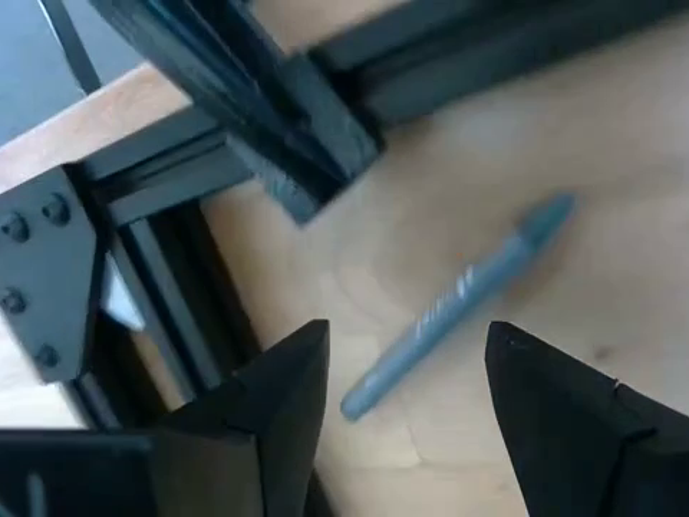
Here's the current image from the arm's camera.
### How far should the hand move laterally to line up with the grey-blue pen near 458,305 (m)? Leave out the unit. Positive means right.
+0.013

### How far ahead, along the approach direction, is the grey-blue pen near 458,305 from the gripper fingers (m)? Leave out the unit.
0.013

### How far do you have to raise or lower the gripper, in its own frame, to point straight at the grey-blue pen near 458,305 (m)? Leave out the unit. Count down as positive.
-0.004

